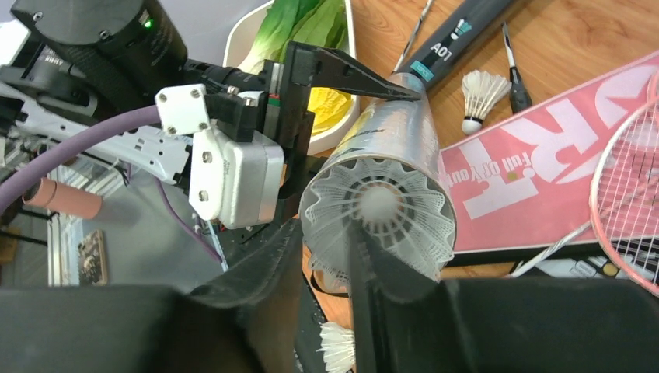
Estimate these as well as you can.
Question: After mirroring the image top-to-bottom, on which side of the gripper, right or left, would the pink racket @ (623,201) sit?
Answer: right

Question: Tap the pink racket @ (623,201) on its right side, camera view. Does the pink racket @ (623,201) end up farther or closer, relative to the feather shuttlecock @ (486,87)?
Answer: closer

